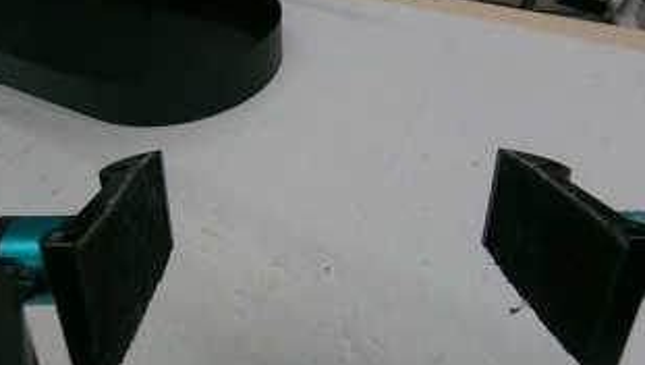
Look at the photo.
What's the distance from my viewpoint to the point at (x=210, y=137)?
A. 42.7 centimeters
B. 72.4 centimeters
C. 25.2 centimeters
C
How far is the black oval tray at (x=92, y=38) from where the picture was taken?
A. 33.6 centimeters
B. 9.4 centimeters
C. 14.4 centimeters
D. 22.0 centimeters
A
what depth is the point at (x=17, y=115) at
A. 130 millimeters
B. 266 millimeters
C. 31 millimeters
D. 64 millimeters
B
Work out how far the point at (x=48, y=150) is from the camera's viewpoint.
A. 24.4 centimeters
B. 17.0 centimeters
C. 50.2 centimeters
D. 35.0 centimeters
A
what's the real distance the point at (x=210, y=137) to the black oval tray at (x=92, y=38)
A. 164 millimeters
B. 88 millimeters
A
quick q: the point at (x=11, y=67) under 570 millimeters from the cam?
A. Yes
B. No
A
